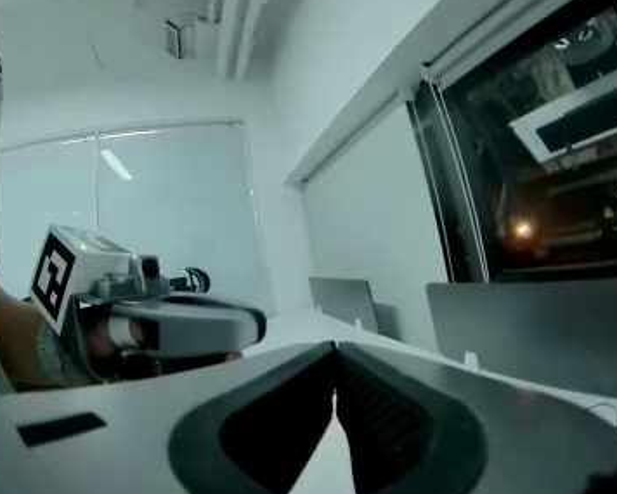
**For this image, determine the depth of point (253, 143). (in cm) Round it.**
Approx. 204 cm

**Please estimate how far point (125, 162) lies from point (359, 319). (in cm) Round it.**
Approx. 198 cm

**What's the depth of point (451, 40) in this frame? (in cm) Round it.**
Approx. 63 cm

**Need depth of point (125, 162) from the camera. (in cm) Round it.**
Approx. 175 cm

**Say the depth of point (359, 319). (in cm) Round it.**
Approx. 120 cm

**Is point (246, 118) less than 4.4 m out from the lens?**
Yes

